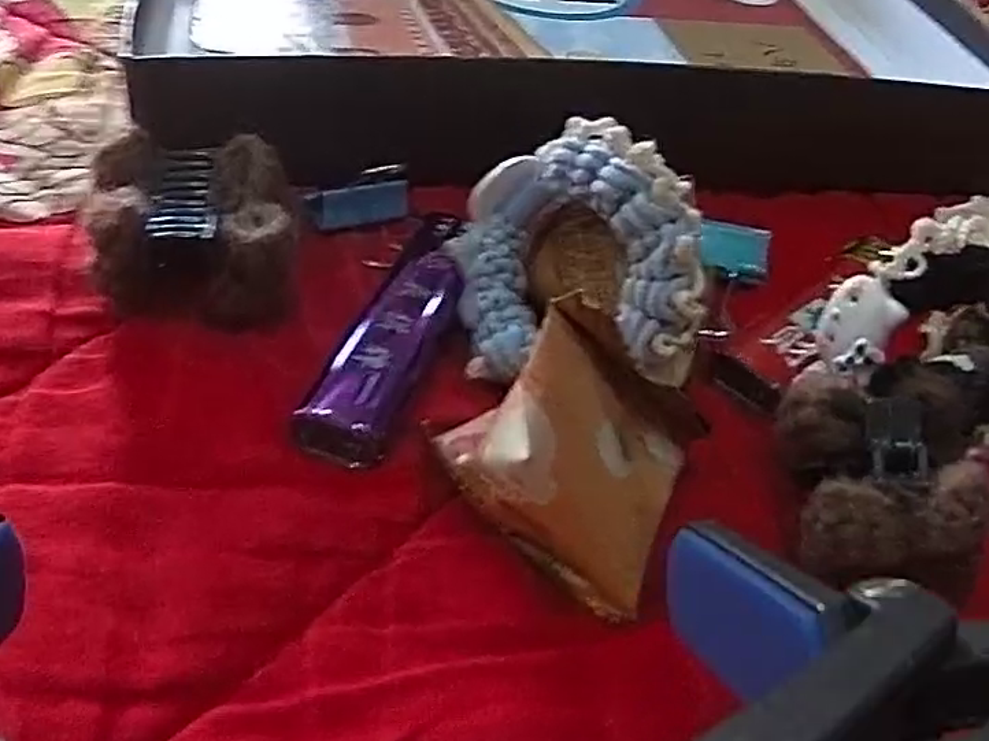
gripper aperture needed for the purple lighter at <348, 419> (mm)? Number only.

20

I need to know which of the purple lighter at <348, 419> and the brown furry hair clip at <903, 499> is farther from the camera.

purple lighter

